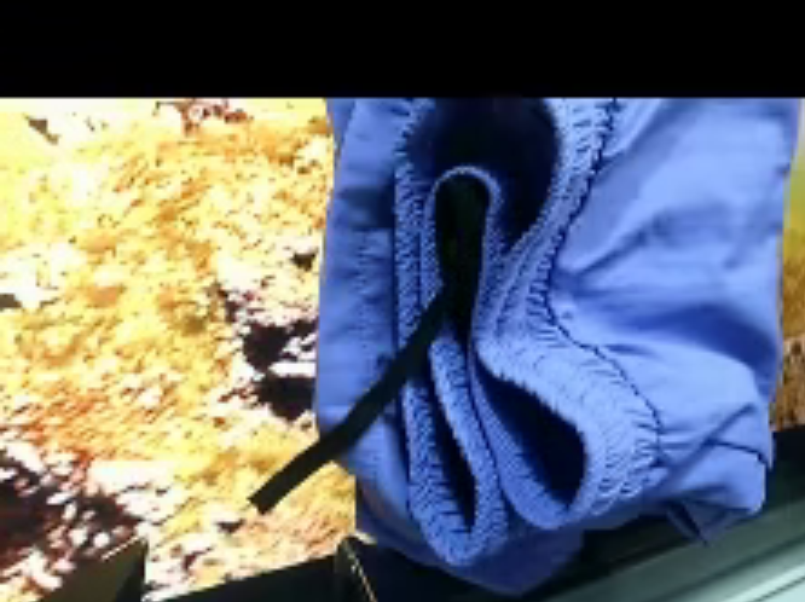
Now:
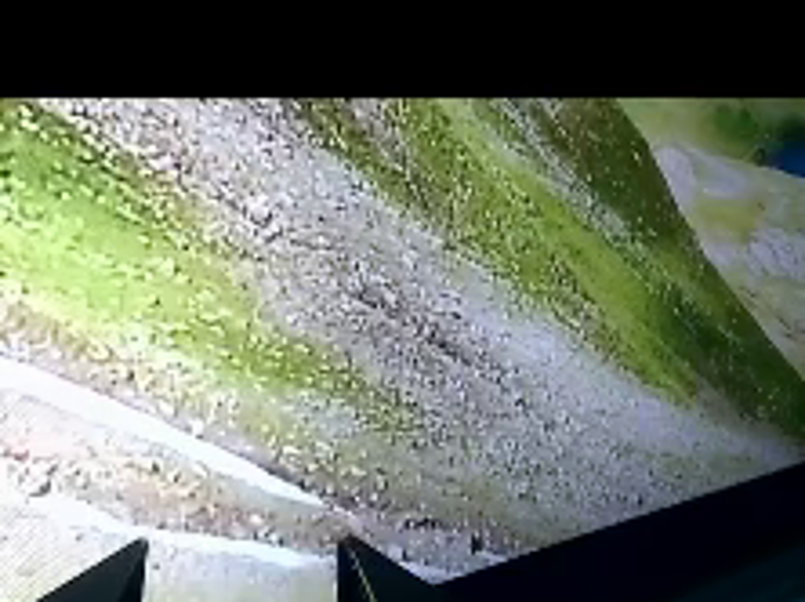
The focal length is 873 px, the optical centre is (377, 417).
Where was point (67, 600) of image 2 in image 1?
on the gripper
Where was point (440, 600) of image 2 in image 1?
on the gripper
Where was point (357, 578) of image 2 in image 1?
on the gripper
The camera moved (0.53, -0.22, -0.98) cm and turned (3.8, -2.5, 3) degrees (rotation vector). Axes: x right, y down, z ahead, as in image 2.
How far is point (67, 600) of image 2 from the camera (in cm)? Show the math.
In image 1: it moves with the camera, so can't triangulate
Depth by eye ≈ 12.7 cm
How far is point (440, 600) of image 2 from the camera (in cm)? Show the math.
In image 1: it moves with the camera, so can't triangulate
Depth by eye ≈ 13.4 cm
